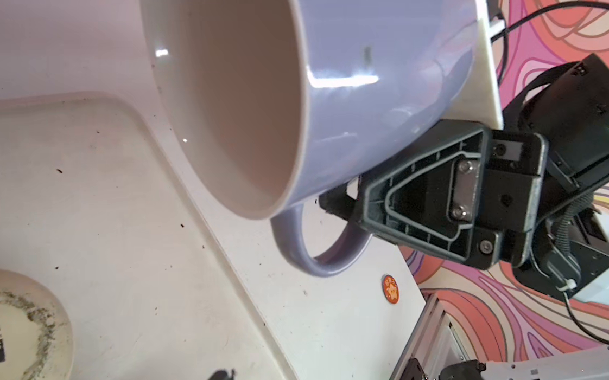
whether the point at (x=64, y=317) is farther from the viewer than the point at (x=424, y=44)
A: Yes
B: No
A
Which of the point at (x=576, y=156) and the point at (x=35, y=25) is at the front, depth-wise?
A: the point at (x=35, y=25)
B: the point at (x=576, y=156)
B
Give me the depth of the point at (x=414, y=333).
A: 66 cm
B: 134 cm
A
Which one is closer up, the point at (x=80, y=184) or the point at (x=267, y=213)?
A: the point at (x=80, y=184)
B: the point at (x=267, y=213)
B
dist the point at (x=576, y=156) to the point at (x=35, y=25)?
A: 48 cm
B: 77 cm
A
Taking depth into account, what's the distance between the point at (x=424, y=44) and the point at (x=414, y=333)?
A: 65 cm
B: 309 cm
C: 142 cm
A
